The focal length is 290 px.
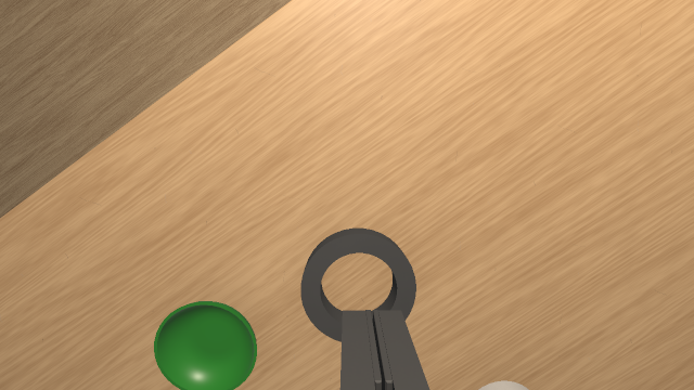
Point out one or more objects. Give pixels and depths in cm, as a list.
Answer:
- bowl [205,347]: 30.8 cm

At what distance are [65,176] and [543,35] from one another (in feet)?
1.61

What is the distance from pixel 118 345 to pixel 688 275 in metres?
0.62

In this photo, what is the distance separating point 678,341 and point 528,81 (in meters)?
0.34

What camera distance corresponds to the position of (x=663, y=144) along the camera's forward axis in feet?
0.98

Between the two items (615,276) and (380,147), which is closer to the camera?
(380,147)

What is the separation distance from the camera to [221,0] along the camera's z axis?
1.01m

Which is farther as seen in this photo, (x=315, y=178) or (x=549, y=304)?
(x=549, y=304)

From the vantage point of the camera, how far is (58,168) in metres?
1.06

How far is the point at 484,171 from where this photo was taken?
29.8 cm

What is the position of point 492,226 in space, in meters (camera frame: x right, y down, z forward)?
(0.154, 0.034, 0.305)

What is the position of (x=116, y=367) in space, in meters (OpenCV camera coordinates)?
(-0.249, 0.187, 0.312)

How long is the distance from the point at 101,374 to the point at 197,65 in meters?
1.01

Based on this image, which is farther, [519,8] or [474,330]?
[474,330]

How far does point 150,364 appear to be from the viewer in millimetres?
313

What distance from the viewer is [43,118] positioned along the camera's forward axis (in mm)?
1040

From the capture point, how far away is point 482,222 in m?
0.30

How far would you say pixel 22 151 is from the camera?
1.05m
